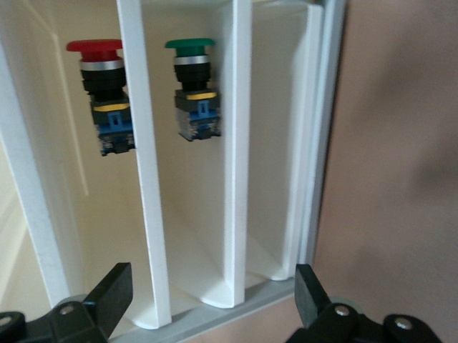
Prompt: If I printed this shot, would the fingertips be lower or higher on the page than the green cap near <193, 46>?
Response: lower

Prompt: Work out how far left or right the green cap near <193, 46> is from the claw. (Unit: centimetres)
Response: left by 1.8 centimetres

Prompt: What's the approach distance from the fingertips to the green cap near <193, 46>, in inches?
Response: about 2.1 inches

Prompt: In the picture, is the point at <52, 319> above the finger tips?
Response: no

